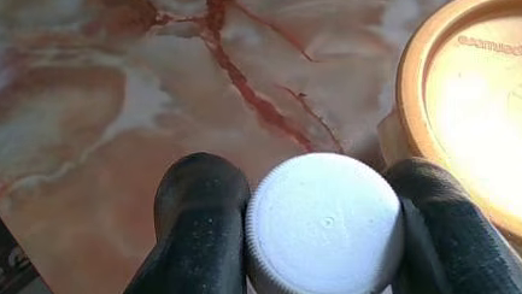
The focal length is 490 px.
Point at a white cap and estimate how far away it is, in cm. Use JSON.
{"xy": [323, 219], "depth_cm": 8.5}
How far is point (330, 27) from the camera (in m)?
0.28
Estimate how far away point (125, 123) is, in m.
0.26
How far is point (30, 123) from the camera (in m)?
0.27
